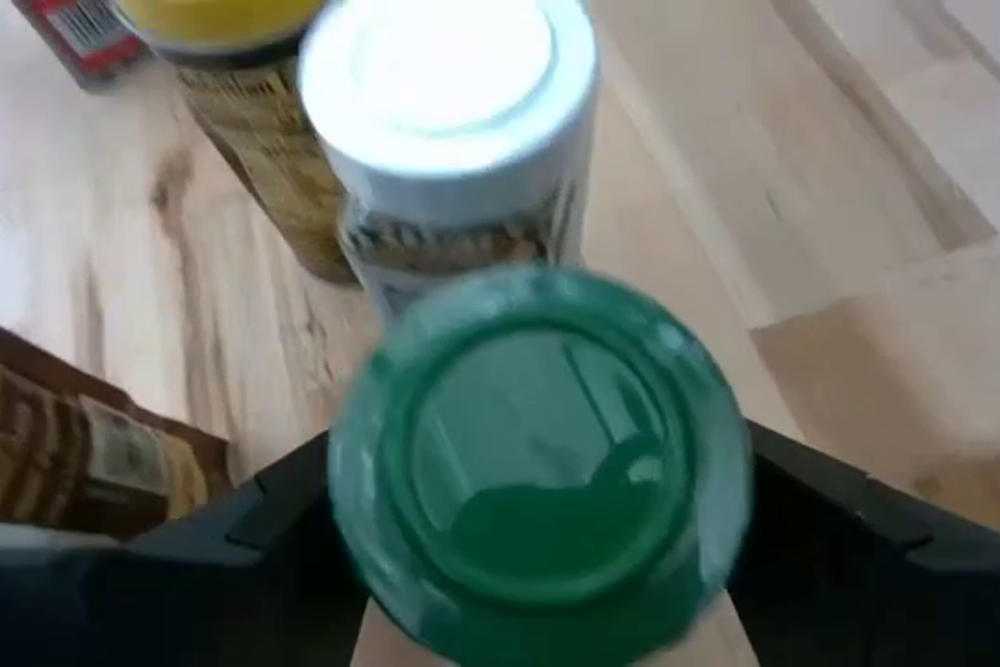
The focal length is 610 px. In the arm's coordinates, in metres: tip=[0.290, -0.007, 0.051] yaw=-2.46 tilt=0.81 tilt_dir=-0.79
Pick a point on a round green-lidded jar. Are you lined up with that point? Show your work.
Round green-lidded jar: pixel (539, 458)
Spot straight below the gripper: (547, 434)
Error right in the picture ≈ 0.000 m
Error up in the picture ≈ -0.014 m
Picture right, in the arm's axes = (cos(yaw), sin(yaw)) = (cos(-2.46), sin(-2.46)) = (-0.777, -0.630)
Picture up, in the arm's axes = (-sin(yaw), cos(yaw)) = (0.630, -0.777)
Move = error right × picture right + error up × picture up = 0.000 × (-0.777, -0.630) + (-0.014) × (0.630, -0.777) = (-0.009, 0.011) m
Target = tip + move = (0.290, -0.007) + (-0.009, 0.011) = (0.281, 0.004) m
Distance to move = √((-0.009)² + 0.011²) = 0.014 m
Lined up (within 0.02 m)? 0.014 < 0.02, so yes
